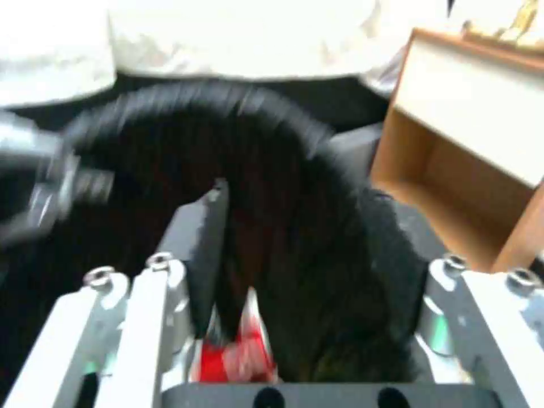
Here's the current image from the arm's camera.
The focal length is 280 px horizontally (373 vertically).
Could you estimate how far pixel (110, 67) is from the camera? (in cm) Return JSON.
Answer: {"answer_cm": 44.5}
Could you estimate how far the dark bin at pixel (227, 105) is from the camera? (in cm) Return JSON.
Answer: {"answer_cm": 22.0}
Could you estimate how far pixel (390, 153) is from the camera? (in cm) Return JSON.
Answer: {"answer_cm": 88.4}
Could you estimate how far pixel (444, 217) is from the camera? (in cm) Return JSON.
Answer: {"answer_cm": 83.1}
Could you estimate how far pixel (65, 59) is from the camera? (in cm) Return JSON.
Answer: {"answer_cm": 40.6}
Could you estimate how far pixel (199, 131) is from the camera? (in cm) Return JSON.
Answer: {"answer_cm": 22.4}
